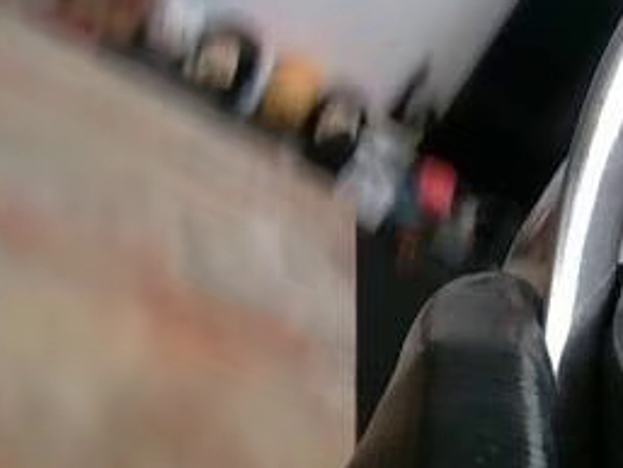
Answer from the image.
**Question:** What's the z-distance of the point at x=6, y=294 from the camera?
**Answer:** 0.520 m

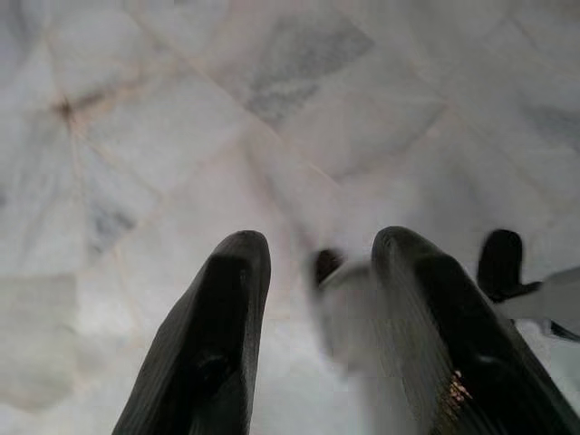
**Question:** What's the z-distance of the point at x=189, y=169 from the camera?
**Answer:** 0.689 m

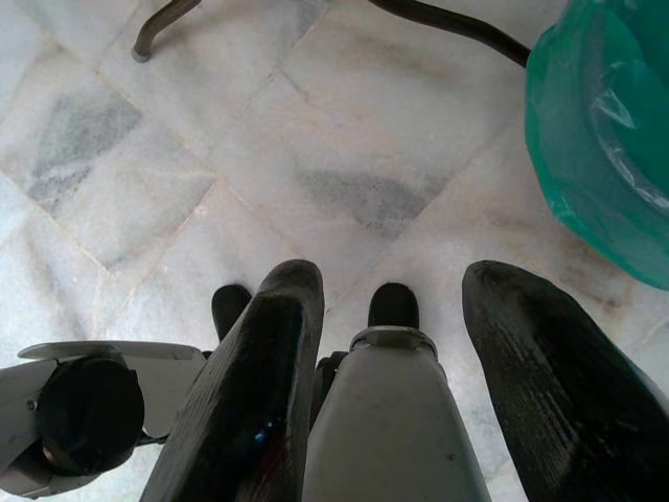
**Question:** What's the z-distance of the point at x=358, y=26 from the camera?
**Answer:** 0.635 m

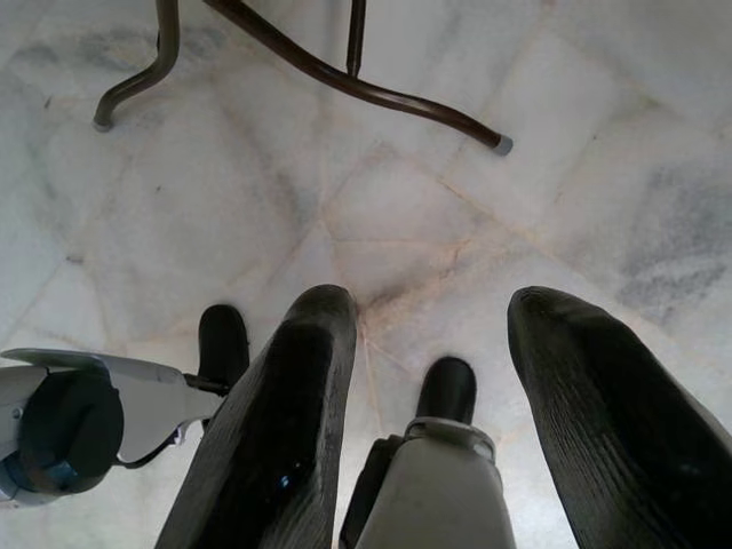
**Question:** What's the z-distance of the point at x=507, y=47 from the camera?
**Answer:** 0.668 m

